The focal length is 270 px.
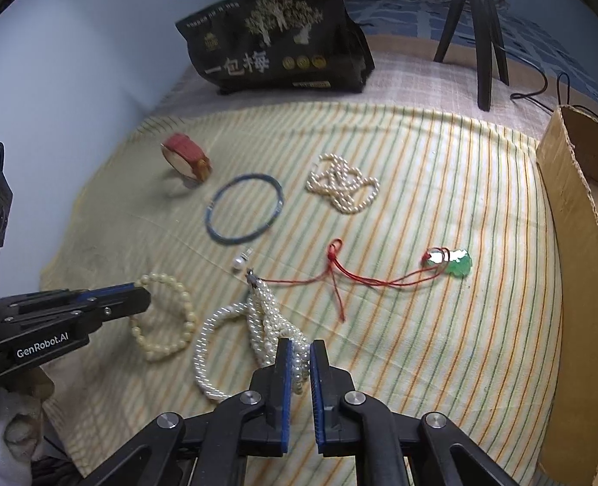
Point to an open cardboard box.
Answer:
(583, 278)

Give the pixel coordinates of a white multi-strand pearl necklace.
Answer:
[268, 321]

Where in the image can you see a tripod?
(484, 41)

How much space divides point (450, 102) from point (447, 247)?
0.599 ft

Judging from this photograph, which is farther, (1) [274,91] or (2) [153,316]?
(1) [274,91]

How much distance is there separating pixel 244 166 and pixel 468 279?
0.684 feet

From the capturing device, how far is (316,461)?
0.113 meters

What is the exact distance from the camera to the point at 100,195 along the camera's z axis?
316mm

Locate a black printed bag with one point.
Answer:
(276, 41)

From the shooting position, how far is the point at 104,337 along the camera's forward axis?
19.9 cm

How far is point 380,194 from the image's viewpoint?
0.611ft

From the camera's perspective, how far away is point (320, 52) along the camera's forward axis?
233 mm

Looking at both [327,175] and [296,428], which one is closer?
[296,428]

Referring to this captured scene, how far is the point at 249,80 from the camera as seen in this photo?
307 millimetres

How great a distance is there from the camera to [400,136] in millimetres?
209

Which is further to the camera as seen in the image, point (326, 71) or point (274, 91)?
point (274, 91)

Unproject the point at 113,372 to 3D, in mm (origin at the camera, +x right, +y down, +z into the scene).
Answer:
(-173, 113, 178)

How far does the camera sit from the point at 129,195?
0.931 feet

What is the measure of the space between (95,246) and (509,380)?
0.425 meters

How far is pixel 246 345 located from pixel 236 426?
0.107 metres

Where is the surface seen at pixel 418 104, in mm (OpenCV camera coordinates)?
(123, -149, 231)
